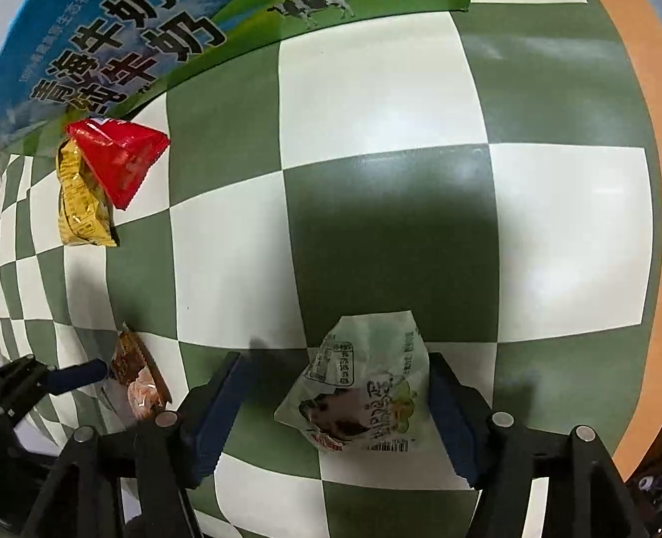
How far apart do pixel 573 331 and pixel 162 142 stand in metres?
0.191

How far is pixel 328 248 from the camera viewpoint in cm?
10.3

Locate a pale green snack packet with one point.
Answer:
[360, 387]

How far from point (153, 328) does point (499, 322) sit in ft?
0.504

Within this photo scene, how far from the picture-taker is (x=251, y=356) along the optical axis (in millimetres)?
119

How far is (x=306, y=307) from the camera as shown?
109mm

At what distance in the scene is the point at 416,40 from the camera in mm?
88

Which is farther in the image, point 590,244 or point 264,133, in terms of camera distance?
point 264,133

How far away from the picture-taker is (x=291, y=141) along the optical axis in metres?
0.105

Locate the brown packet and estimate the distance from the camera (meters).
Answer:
[135,377], 0.141 meters

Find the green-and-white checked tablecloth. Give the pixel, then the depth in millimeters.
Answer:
(386, 102), 94 millimeters

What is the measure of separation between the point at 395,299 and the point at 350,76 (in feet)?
0.267

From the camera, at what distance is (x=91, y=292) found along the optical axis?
0.157 meters

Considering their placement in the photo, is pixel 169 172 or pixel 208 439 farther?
pixel 169 172

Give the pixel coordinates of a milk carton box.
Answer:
(144, 33)

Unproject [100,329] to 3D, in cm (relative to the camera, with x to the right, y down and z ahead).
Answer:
(-14.9, 3.8, 15.6)

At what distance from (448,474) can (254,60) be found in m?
0.189

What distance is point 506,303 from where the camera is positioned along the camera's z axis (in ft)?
0.284

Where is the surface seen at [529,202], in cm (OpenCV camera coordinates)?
(6.3, -2.1, 8.2)

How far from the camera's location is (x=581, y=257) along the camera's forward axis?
0.252ft
